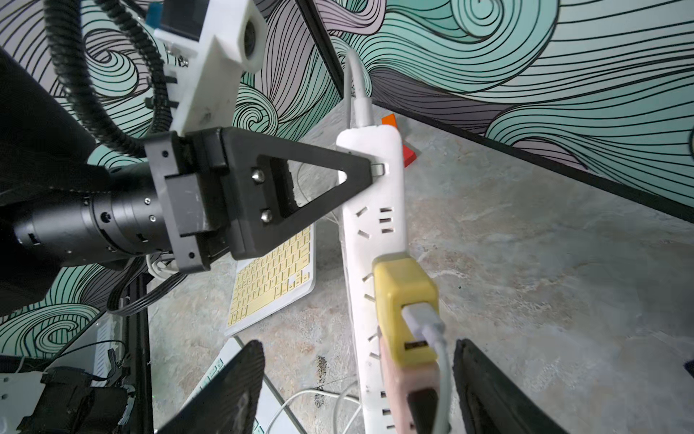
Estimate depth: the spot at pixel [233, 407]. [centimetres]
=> 7.6 cm
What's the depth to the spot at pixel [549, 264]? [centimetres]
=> 29.8 cm
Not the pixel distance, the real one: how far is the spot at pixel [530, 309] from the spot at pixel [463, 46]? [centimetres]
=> 36.0 cm
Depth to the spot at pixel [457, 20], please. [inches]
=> 14.1 in
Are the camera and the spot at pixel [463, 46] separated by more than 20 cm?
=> yes
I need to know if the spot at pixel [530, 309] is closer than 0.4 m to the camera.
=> yes
